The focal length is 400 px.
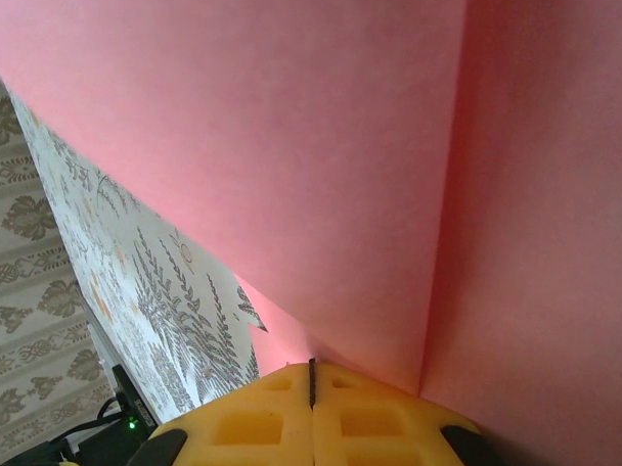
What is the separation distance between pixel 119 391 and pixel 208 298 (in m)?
0.412

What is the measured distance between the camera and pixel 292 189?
7.6 centimetres

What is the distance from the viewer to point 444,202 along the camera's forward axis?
5.4cm

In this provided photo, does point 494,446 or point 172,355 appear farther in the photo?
point 172,355

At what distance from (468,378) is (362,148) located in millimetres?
40

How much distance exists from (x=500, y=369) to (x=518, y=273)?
0.017 meters

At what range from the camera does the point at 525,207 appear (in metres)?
0.046

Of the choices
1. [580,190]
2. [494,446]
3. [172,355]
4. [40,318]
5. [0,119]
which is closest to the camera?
[580,190]

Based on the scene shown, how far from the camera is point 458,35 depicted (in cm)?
4.5

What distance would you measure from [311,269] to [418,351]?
25mm

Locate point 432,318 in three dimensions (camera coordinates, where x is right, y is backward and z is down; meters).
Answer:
(0.020, -0.065, 0.014)

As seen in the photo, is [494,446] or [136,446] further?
[136,446]

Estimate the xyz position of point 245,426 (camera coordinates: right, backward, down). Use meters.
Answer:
(-0.012, -0.070, 0.034)

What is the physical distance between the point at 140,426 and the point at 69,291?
1.063ft

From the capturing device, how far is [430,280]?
0.203 ft

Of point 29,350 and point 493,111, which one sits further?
point 29,350

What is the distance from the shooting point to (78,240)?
15.14 inches

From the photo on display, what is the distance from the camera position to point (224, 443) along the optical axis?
0.065 meters

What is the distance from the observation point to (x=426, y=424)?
0.208 feet

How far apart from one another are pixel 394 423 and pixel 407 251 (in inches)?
1.25

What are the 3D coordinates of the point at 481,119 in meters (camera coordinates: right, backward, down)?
(0.020, -0.046, -0.013)

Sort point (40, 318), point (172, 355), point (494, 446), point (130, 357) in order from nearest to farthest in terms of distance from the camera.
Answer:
point (494, 446), point (172, 355), point (130, 357), point (40, 318)

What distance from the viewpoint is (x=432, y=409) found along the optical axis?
0.068 m
